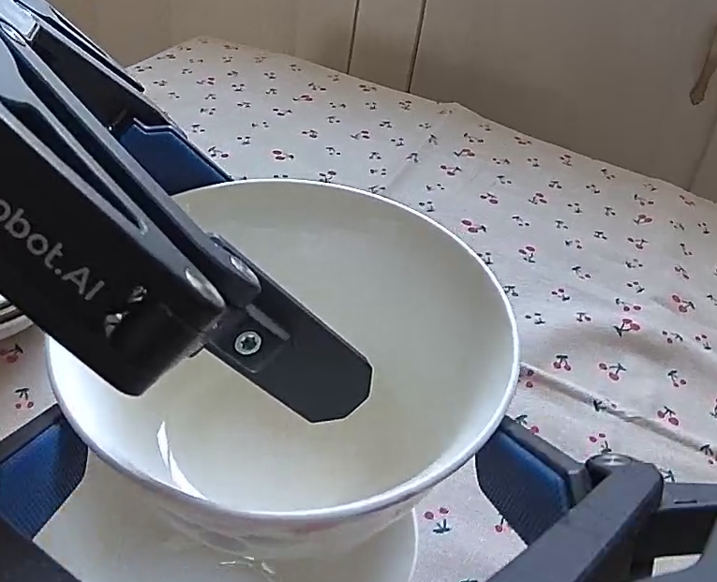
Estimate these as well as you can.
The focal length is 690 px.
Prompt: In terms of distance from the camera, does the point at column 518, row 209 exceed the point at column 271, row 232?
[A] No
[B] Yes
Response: B

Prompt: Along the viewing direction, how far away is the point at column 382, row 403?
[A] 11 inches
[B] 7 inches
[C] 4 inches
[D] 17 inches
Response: B

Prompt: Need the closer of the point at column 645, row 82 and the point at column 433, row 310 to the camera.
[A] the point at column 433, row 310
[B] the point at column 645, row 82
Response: A

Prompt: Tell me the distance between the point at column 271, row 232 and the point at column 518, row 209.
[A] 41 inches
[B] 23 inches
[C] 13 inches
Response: C

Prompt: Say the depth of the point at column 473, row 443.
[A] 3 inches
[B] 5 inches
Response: B

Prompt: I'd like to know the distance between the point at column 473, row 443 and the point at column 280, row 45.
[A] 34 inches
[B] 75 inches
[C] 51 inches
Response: A

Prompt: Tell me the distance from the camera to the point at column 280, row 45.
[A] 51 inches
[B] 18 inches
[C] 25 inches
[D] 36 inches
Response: D

